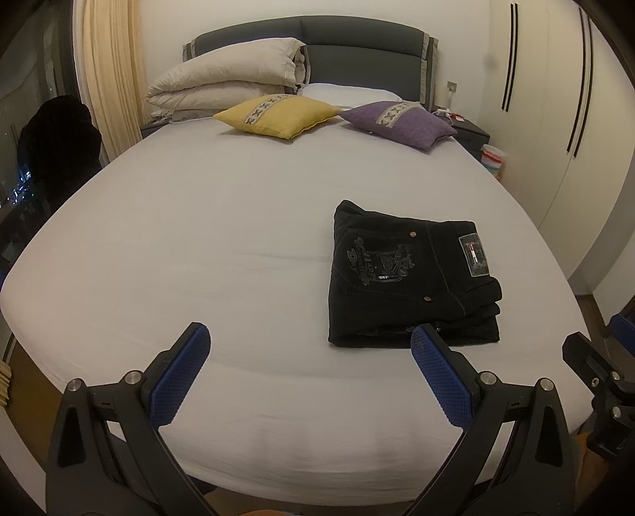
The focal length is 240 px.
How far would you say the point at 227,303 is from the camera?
0.311 meters

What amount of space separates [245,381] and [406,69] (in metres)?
2.067

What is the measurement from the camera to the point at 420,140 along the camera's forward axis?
737 mm

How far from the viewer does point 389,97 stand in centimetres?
130.7

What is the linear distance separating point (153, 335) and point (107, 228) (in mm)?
389

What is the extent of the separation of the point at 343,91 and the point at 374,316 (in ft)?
5.103

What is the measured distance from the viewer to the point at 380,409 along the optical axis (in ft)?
0.698

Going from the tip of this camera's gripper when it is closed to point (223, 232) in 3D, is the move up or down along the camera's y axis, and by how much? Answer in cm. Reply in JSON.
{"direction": "up", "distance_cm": 8.3}

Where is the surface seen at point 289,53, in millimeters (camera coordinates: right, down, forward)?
(-127, -1215, 1063)

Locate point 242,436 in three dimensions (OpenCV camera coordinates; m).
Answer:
(-0.069, 0.179, 0.191)

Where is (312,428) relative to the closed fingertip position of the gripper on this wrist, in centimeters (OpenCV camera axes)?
(0.1, 13.4, 7.1)

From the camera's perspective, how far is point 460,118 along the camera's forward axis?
1.561m

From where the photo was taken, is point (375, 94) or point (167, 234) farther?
point (375, 94)

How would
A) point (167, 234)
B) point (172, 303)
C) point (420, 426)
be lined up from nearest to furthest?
point (420, 426) < point (172, 303) < point (167, 234)

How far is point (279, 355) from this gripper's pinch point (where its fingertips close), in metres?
0.154

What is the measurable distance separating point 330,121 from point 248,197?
28.42 inches

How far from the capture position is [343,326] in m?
0.259

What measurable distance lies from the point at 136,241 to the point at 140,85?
2414mm

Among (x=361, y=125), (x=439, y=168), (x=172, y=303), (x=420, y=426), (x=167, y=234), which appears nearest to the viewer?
(x=420, y=426)

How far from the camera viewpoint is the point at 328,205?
47.7cm

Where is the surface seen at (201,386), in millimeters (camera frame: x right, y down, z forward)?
(-124, 143, 228)

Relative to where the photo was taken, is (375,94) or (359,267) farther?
(375,94)

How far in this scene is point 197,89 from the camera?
44.14 inches

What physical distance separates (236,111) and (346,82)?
3.552 feet

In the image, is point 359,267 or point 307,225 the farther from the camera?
point 307,225

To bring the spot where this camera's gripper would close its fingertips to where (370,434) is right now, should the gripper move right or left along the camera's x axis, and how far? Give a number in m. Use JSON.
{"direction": "right", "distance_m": 0.060}

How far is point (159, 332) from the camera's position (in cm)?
27.2
